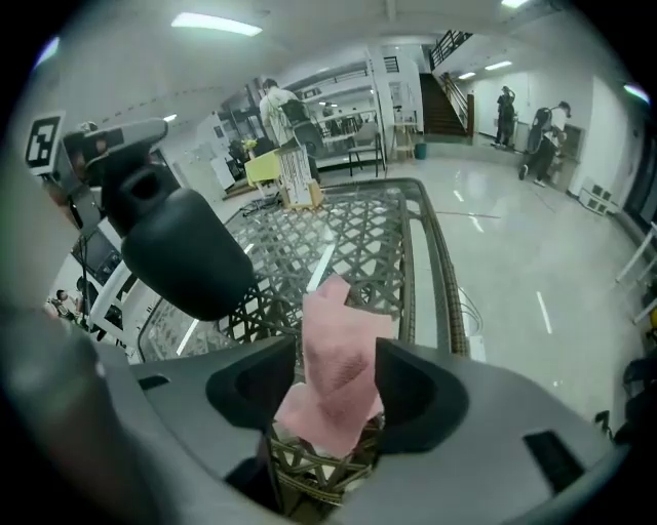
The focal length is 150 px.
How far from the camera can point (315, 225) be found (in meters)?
0.325

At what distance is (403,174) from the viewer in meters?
1.959

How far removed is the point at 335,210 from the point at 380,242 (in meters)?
0.152

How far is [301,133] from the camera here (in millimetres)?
1487

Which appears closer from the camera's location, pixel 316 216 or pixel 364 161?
pixel 316 216

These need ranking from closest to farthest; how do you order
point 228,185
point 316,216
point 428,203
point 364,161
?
point 428,203 → point 316,216 → point 364,161 → point 228,185

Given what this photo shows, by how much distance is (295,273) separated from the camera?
24.7cm

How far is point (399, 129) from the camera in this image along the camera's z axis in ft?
6.682

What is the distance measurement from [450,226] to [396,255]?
4.116ft

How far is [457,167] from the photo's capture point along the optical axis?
1857mm

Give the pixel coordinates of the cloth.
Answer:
[335, 359]

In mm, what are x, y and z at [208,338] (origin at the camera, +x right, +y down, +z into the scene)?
(-201, 123, 196)

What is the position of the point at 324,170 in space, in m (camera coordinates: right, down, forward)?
(-0.162, -1.920, 2.929)

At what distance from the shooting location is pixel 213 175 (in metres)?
3.611

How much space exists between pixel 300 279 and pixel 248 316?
0.321ft

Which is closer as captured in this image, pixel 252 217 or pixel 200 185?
pixel 252 217

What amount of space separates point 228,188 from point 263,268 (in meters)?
5.648

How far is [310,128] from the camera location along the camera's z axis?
148.0cm
